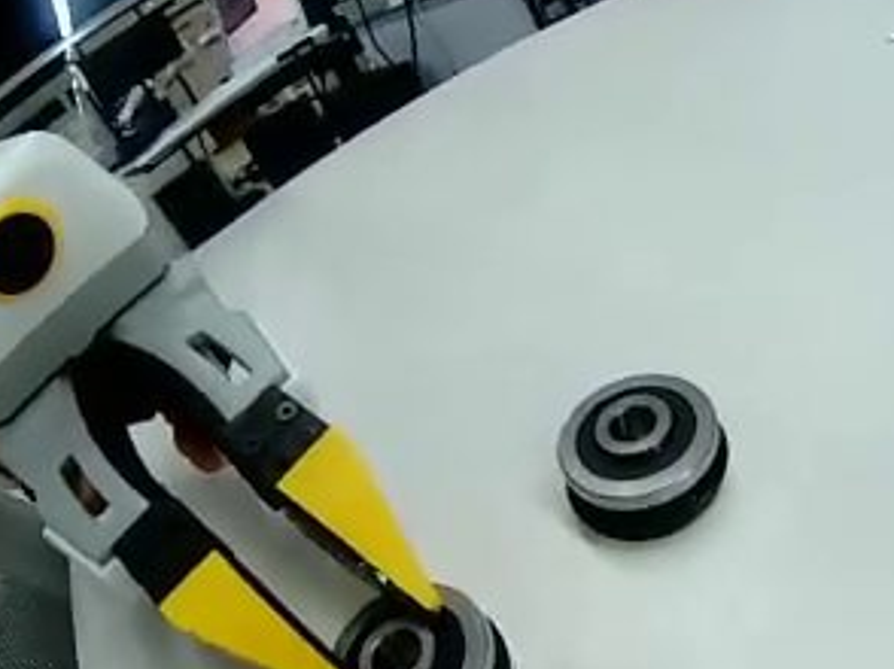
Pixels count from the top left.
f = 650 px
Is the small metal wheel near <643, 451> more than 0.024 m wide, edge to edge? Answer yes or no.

yes

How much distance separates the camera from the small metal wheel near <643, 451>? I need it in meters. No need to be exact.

0.15 m

